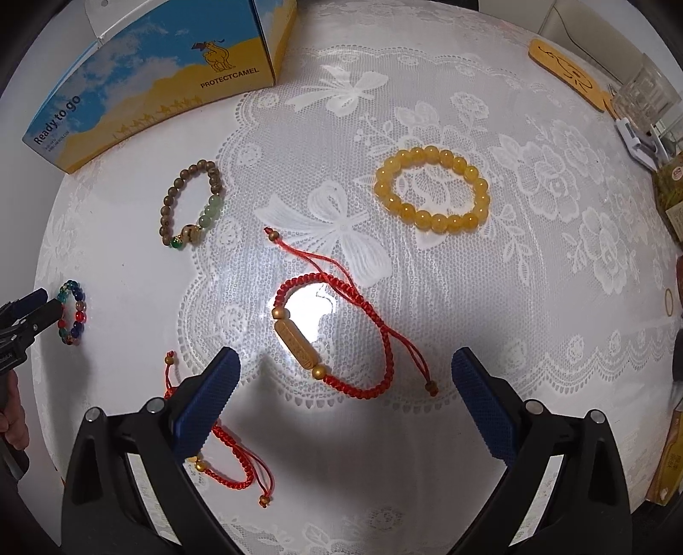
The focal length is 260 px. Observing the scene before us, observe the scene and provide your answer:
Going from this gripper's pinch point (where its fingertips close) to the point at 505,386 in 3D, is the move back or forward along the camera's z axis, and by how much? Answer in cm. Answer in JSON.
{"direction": "back", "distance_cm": 5.3}

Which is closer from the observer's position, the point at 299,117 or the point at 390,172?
the point at 390,172

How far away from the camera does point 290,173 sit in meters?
0.154

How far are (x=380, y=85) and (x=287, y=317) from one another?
18.9 cm

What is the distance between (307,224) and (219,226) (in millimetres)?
58

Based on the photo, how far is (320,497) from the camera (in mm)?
113

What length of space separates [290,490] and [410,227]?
170 millimetres

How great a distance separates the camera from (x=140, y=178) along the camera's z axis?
165 mm

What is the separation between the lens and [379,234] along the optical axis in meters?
0.143

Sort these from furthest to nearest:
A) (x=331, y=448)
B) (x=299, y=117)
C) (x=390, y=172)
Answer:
(x=299, y=117) > (x=390, y=172) > (x=331, y=448)

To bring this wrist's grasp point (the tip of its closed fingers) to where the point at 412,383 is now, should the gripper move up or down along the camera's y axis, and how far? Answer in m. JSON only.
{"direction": "down", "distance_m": 0.018}

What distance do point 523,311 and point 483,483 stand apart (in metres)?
0.111

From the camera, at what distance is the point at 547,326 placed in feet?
0.418

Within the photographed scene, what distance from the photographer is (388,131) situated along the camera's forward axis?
0.159 meters

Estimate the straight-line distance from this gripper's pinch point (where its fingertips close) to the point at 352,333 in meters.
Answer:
0.009

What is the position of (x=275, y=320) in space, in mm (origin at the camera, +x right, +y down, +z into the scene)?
(-39, 23, 136)

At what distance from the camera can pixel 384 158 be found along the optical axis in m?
0.154

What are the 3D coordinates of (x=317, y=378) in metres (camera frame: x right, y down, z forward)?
(-0.015, 0.050, 0.124)

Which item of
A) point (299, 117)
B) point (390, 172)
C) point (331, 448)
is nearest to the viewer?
point (331, 448)

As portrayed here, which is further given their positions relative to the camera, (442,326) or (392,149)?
(392,149)

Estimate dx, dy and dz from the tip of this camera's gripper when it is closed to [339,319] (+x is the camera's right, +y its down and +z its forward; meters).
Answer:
(-0.006, -0.015, 0.006)

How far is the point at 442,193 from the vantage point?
0.147 m

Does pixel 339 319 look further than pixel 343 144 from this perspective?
No

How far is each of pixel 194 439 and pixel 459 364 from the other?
0.110 m

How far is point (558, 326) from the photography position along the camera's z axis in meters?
0.127

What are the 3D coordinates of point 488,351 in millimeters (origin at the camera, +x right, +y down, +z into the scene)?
(77, 40, 127)

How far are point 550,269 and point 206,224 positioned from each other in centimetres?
22.2
